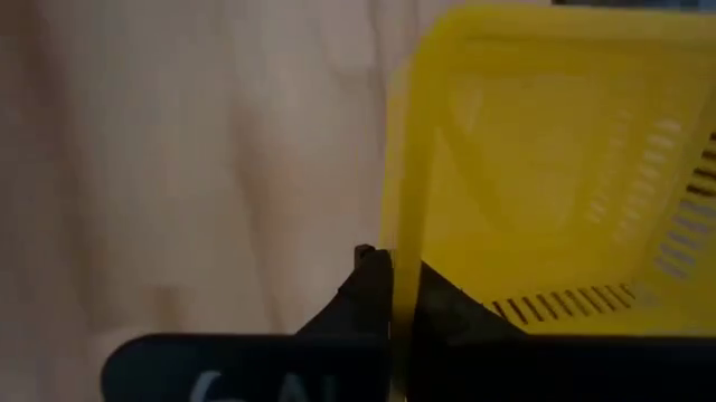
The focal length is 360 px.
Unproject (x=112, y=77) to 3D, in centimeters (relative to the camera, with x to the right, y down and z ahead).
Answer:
(-18.7, -9.6, 26.9)

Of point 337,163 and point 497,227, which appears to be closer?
point 497,227

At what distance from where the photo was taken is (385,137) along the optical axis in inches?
13.12

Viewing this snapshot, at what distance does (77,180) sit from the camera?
0.871ft

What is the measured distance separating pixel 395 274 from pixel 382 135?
260 millimetres

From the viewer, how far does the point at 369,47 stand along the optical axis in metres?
0.326

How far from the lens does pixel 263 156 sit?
11.95 inches

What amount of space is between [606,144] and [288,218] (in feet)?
0.759

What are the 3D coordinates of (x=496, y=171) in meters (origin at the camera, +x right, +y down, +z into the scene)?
(0.069, -0.017, 0.185)

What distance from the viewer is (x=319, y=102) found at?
315mm

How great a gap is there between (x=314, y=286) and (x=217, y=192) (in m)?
0.115

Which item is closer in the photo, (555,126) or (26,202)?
(555,126)

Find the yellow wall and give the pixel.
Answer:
(401,168)

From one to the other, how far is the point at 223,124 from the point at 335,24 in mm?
131

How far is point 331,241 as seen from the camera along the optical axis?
322mm

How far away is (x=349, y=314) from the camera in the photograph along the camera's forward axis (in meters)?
0.066

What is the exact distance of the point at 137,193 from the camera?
0.277m
